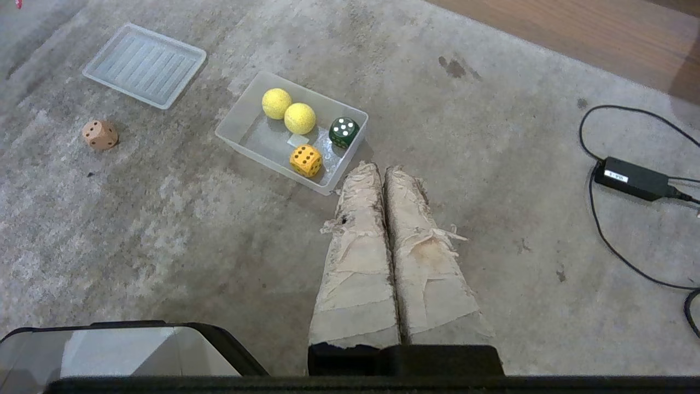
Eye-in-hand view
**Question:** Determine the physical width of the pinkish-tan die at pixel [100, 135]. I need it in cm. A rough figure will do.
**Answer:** 6

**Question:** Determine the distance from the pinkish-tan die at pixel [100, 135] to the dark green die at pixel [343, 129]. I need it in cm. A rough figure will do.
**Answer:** 54

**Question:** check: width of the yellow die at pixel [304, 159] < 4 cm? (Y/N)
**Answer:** N

